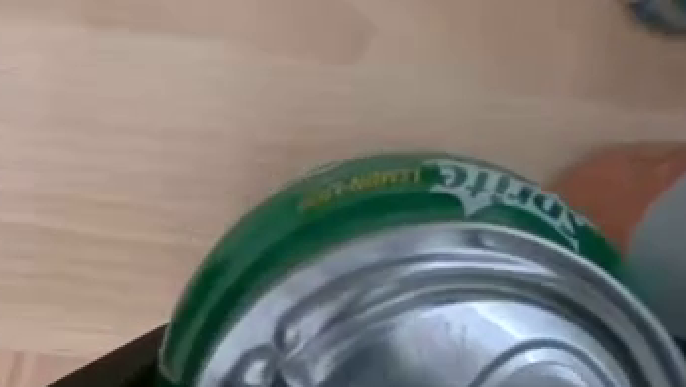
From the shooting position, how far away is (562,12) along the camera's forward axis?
0.183 meters

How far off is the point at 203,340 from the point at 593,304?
0.042 metres

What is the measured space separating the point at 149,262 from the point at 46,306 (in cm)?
3.1

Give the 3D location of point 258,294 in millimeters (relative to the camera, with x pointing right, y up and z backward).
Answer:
(-9, -11, -66)

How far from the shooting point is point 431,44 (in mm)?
181

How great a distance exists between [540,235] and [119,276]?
141 mm

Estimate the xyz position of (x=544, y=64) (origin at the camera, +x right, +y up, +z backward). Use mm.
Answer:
(57, 36, -184)

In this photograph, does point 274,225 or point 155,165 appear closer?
point 274,225

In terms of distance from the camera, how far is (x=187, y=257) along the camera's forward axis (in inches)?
7.09

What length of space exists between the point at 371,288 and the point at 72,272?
0.456ft

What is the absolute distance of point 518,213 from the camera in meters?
0.071

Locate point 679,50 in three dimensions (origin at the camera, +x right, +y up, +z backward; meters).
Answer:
(0.097, 0.041, -0.186)

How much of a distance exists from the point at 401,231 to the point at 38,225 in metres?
0.144

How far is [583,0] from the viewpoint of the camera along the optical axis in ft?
0.601

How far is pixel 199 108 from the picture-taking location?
0.585ft

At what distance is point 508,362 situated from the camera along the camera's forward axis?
6.4cm

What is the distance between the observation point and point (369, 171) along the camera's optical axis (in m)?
0.076

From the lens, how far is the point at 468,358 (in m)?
0.064

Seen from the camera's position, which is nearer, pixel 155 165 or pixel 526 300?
pixel 526 300
